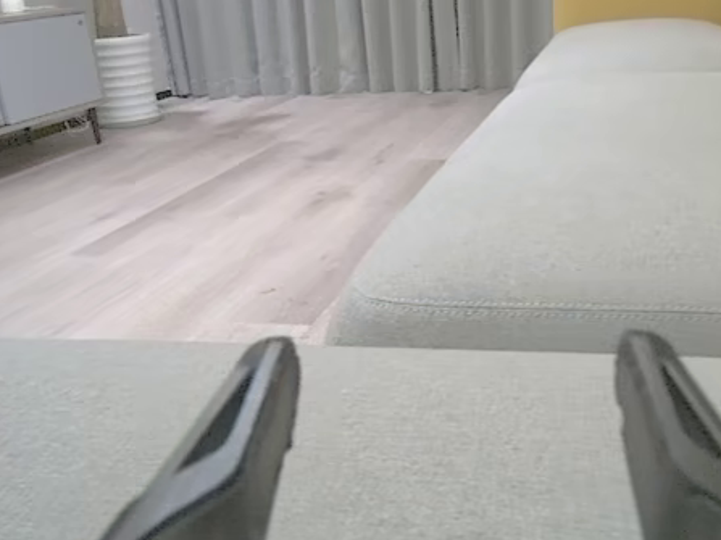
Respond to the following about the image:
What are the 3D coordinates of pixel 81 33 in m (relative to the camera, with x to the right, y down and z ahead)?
(-0.991, -0.849, 3.002)

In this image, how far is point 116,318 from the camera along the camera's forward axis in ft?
5.034

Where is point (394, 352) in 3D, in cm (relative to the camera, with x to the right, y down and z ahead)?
(2.1, 4.9, 47.2)

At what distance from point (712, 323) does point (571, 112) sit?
0.623 meters

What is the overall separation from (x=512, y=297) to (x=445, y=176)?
0.324 m

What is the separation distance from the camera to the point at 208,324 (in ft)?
4.802

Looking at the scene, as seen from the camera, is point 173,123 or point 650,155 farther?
point 173,123

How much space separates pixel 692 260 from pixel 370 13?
3319 millimetres

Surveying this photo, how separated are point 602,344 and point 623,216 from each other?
142 mm

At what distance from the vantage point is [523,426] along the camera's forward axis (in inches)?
14.15

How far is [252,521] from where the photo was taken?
0.090m

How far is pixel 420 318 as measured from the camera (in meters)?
0.650

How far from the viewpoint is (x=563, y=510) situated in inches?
11.72

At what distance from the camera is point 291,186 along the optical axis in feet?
7.583

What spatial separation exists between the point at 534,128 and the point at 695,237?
47.4 centimetres

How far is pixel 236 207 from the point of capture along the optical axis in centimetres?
216.5

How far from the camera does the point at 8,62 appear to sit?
270.2 centimetres

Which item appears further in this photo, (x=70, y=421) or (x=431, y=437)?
(x=70, y=421)

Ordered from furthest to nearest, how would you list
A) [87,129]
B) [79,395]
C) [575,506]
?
[87,129]
[79,395]
[575,506]

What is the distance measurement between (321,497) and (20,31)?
2.780 metres

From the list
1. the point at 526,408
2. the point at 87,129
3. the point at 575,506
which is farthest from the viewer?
the point at 87,129

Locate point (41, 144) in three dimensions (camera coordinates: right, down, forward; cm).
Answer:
(-121.9, -48.2, 322.6)
